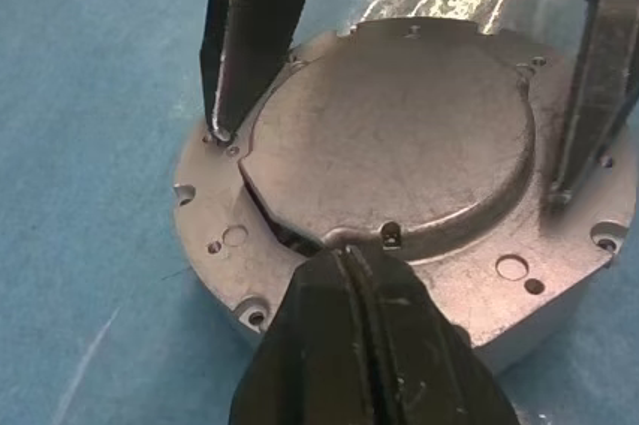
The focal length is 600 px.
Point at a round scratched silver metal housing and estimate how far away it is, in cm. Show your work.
Position in the image: (401, 135)
Edges: (181, 156), (632, 215)
Apparent span = √((632 - 181)² + (215 - 156)²) = 455 px
Actual span ≈ 9.3 cm
Depth = focal length · actual span / apparent span = 600 · 9.3 / 455 = 12.3 cm
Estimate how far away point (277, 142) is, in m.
0.13
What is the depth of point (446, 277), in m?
0.10
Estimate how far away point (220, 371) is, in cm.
14.0
